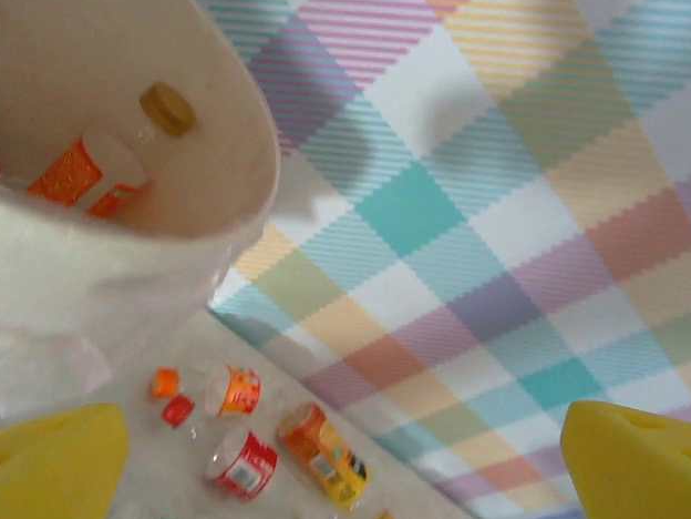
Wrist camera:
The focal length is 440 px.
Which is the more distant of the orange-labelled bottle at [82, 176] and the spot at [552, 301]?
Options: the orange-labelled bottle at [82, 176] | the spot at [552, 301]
the spot at [552, 301]
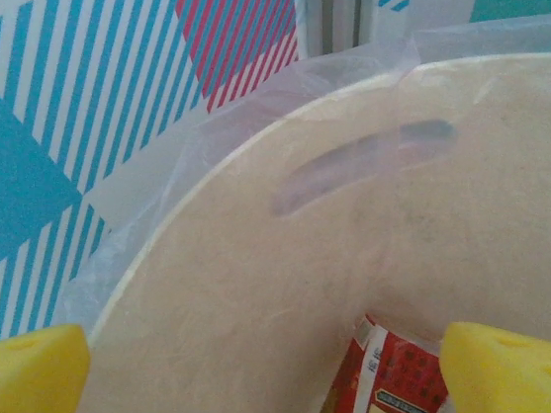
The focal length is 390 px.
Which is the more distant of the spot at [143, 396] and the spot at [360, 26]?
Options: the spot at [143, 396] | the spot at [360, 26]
the spot at [360, 26]
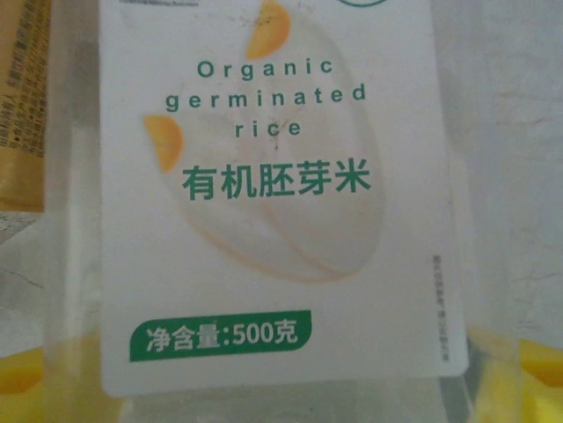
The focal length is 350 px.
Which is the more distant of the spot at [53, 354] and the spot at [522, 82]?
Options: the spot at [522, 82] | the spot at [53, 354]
the spot at [522, 82]
